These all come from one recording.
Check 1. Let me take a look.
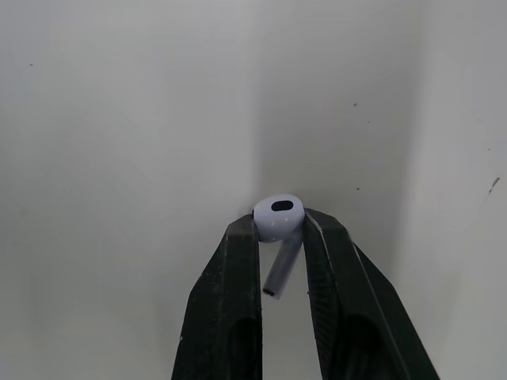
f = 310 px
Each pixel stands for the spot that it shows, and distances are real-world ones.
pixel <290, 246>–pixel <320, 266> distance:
0.022 metres
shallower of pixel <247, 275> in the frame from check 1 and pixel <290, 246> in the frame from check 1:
Pixel <247, 275> in the frame from check 1
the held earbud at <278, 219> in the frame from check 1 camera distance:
0.091 metres
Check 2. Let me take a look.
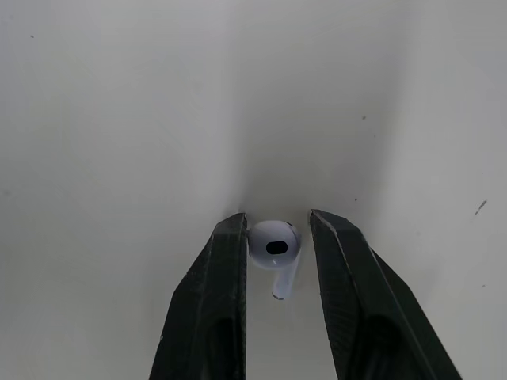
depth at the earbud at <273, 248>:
0.097 metres
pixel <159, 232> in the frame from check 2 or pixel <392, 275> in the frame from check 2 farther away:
Pixel <159, 232> in the frame from check 2
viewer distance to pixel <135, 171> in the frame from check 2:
0.098 metres
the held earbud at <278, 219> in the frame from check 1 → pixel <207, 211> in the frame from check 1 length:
0.029 metres
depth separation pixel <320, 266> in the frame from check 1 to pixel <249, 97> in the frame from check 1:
0.023 metres
